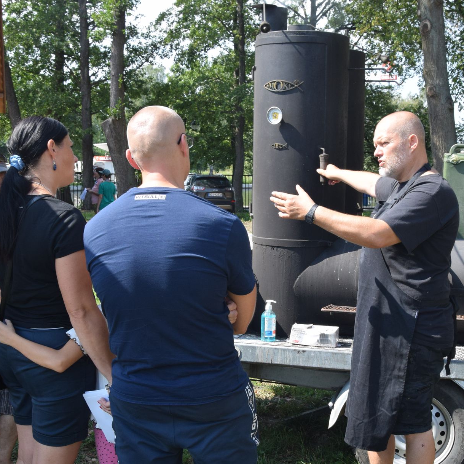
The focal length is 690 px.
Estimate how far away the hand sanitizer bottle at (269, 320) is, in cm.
411.3
